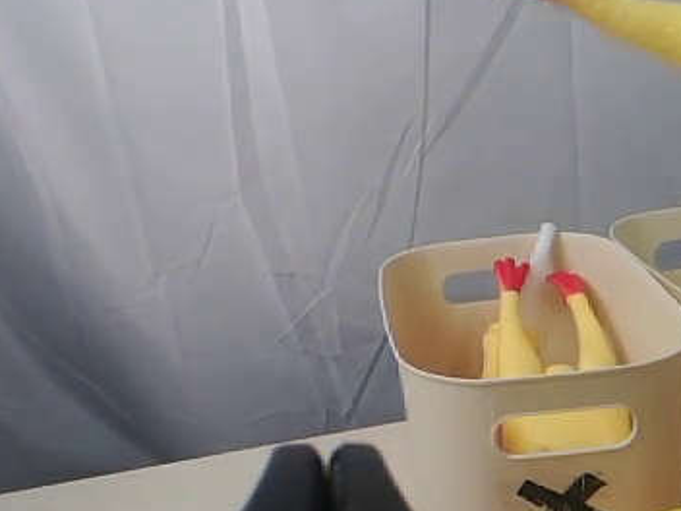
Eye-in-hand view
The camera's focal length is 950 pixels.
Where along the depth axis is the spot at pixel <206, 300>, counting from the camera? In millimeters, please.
The depth is 908mm.
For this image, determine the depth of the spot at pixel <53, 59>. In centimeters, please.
Maybe 81.7cm.
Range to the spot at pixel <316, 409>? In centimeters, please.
The camera is 95.5cm from the spot at pixel <316, 409>.
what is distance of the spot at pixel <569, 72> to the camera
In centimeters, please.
Depth: 86.2cm.
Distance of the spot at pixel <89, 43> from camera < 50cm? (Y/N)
N
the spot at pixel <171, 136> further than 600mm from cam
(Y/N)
Y
